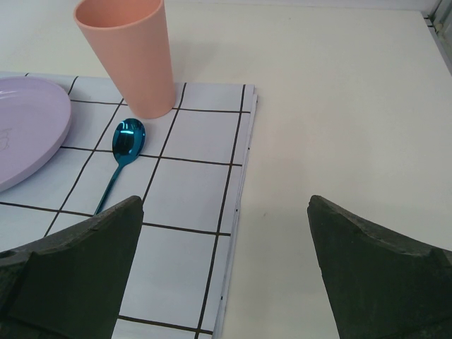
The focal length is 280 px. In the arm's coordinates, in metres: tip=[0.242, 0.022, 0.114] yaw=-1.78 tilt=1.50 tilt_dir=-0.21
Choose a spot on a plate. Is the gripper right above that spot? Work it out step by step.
Plate: at (35, 106)
Going straight down, the gripper lands at: (234, 263)
Error right in the image ≈ -0.264 m
Error up in the image ≈ 0.213 m
Image right, in the arm's axes = (cos(yaw), sin(yaw)) = (cos(-1.78), sin(-1.78)) = (-0.208, -0.978)
Image up, in the arm's axes = (-sin(yaw), cos(yaw)) = (0.978, -0.208)
Move = error right × image right + error up × image up = -0.264 × (-0.208, -0.978) + 0.213 × (0.978, -0.208) = (0.263, 0.214) m
New position = tip + move = (0.242, 0.022) + (0.263, 0.214) = (0.505, 0.236) m
Distance to move = √(0.263² + 0.214²) = 0.339 m
Lined up (within 0.02 m)? 0.339 ≥ 0.02, so no
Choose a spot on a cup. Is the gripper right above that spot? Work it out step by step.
Cup: at (124, 31)
Going straight down, the gripper lands at: (234, 263)
Error right in the image ≈ -0.090 m
Error up in the image ≈ 0.174 m
Image right, in the arm's axes = (cos(yaw), sin(yaw)) = (cos(-1.78), sin(-1.78)) = (-0.208, -0.978)
Image up, in the arm's axes = (-sin(yaw), cos(yaw)) = (0.978, -0.208)
Move = error right × image right + error up × image up = -0.090 × (-0.208, -0.978) + 0.174 × (0.978, -0.208) = (0.189, 0.052) m
New position = tip + move = (0.242, 0.022) + (0.189, 0.052) = (0.431, 0.074) m
Distance to move = √(0.189² + 0.052²) = 0.196 m
Lined up (within 0.02 m)? 0.196 ≥ 0.02, so no
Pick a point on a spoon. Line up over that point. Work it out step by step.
Spoon: at (129, 137)
Going straight down, the gripper lands at: (234, 263)
Error right in the image ≈ -0.113 m
Error up in the image ≈ 0.136 m
Image right, in the arm's axes = (cos(yaw), sin(yaw)) = (cos(-1.78), sin(-1.78)) = (-0.208, -0.978)
Image up, in the arm's axes = (-sin(yaw), cos(yaw)) = (0.978, -0.208)
Move = error right × image right + error up × image up = -0.113 × (-0.208, -0.978) + 0.136 × (0.978, -0.208) = (0.157, 0.082) m
New position = tip + move = (0.242, 0.022) + (0.157, 0.082) = (0.399, 0.104) m
Distance to move = √(0.157² + 0.082²) = 0.177 m
Lined up to begin with (within 0.02 m)? 0.177 ≥ 0.02, so no
